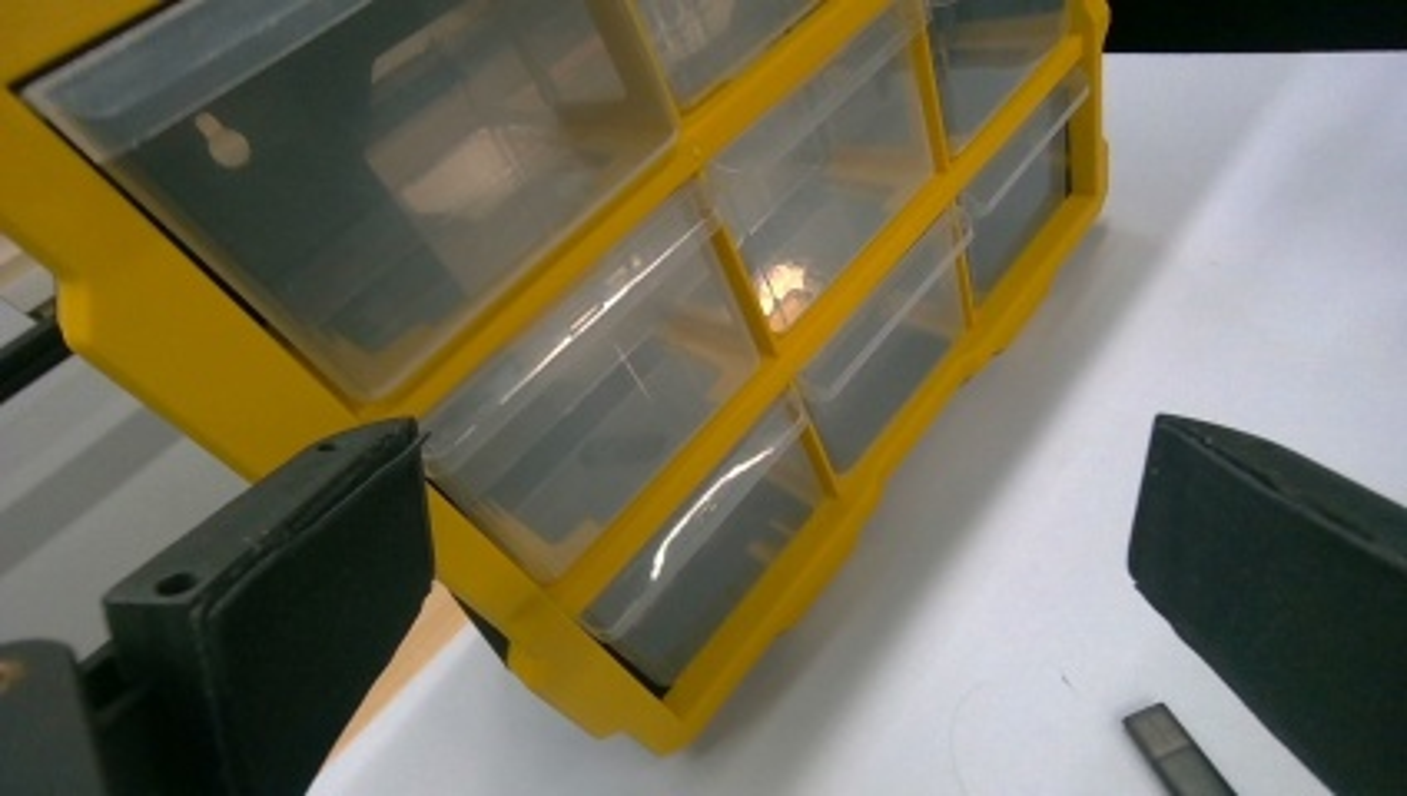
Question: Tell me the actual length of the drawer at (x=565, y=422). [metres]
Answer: 0.110 metres

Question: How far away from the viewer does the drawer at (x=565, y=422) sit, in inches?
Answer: 8.5 inches

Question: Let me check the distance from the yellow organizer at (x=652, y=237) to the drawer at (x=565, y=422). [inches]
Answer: 2.4 inches

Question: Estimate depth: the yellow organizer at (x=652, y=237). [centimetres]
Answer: 21.0 centimetres

